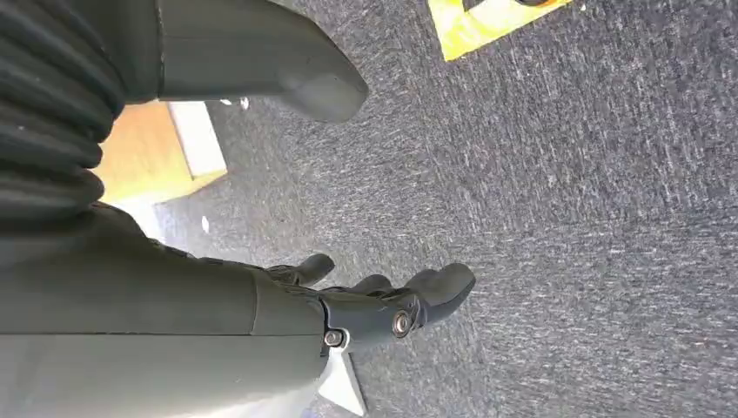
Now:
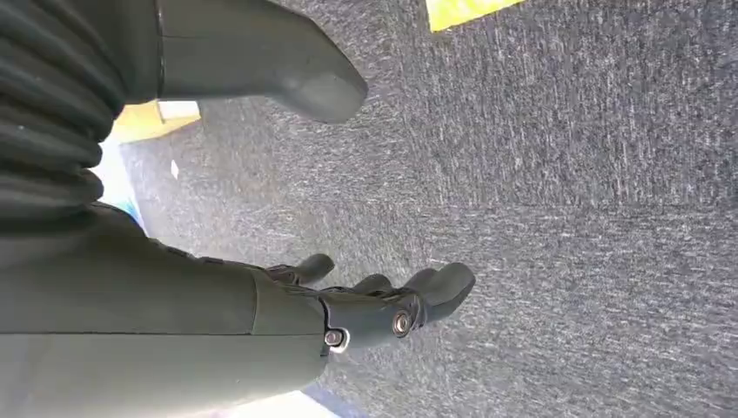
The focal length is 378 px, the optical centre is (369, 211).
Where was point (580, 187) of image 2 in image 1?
[624, 198]
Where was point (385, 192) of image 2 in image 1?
[414, 225]
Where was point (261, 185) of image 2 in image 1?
[289, 232]
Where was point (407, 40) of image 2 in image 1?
[422, 72]
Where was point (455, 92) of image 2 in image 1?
[476, 117]
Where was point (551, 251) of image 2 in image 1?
[600, 270]
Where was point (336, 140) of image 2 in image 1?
[360, 179]
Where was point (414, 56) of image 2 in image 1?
[431, 87]
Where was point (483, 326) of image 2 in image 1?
[535, 359]
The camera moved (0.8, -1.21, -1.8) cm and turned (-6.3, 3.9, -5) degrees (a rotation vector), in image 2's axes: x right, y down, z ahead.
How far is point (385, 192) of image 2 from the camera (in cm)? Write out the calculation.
Same point in image 1: (414, 225)
Lens distortion: small
Without the rotation = (414, 225) rotated by (6.3, -3.9, 5) degrees = (389, 186)
Parallax in y = 186 − 192 = -6 px, too small to triangulate
Estimated depth ≈ 93.9 cm
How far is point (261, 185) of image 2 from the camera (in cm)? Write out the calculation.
Same point in image 1: (289, 232)
Lens distortion: small
Without the rotation = (289, 232) rotated by (6.3, -3.9, 5) degrees = (262, 182)
Parallax in y = 182 − 185 = -3 px, too small to triangulate
Estimated depth ≈ 137.7 cm
